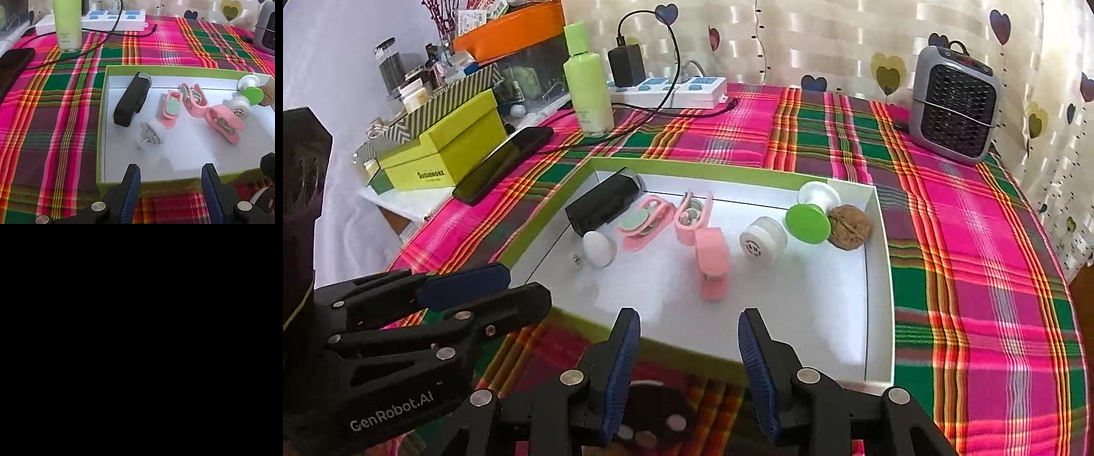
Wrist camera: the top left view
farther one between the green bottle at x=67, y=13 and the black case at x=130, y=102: the green bottle
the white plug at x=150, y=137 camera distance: 18 centimetres
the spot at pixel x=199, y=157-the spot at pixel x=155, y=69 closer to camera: the spot at pixel x=199, y=157
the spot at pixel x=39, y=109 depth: 22 centimetres
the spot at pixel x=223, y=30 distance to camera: 45 centimetres
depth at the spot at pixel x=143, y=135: 20 centimetres
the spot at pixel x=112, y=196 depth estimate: 9 centimetres
